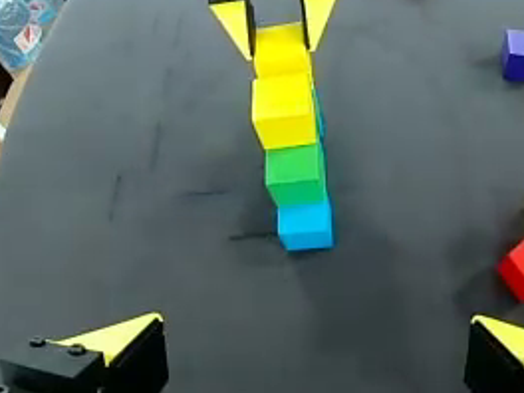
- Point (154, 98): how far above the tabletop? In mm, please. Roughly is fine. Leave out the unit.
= 0
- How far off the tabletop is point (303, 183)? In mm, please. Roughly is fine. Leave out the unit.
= 57
